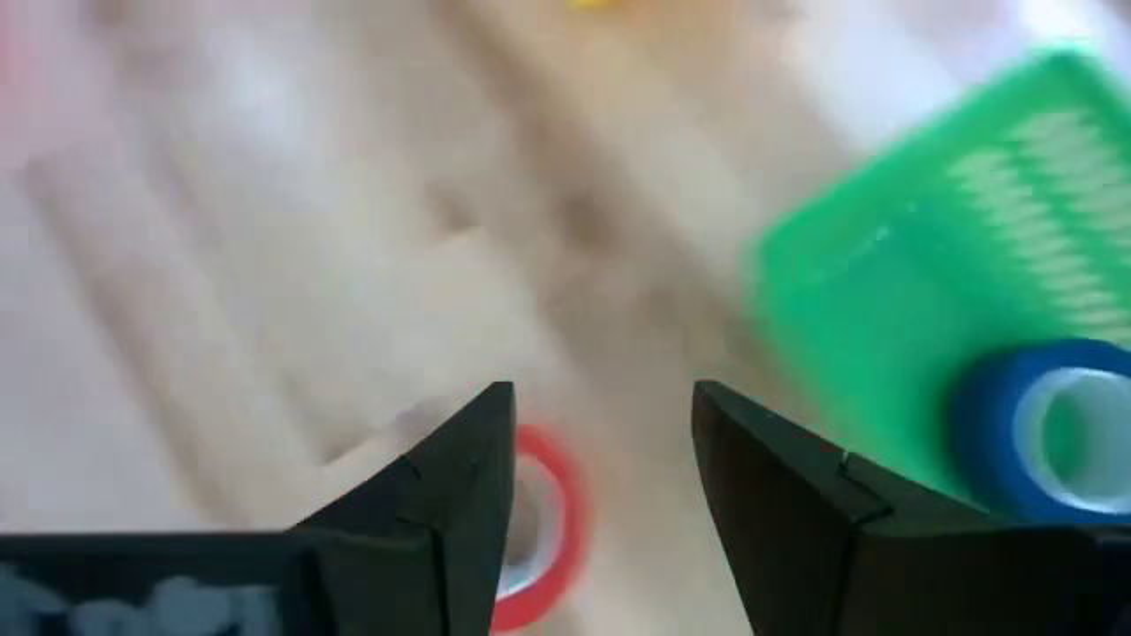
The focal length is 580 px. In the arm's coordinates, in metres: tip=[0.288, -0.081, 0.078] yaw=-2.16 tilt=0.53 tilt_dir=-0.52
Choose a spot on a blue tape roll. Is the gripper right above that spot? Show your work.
Blue tape roll: pixel (1047, 424)
Where the gripper would land: (605, 416)
Error right in the picture ~ 0.150 m
Error up in the picture ~ -0.003 m
Picture right, in the arm's axes = (cos(yaw), sin(yaw)) = (cos(-2.16), sin(-2.16)) = (-0.556, -0.831)
Picture up, in the arm's axes = (-sin(yaw), cos(yaw)) = (0.831, -0.556)
Move = error right * picture right + error up * picture up = 0.150 * (-0.556, -0.831) + (-0.003) * (0.831, -0.556) = (-0.086, -0.123) m
Goal = tip + move = (0.288, -0.081) + (-0.086, -0.123) = (0.202, -0.204) m
Distance to move = sqrt((-0.086)**2 + (-0.123)**2) = 0.150 m
Lined up (within 0.02 m)? 0.150 >= 0.02, so no
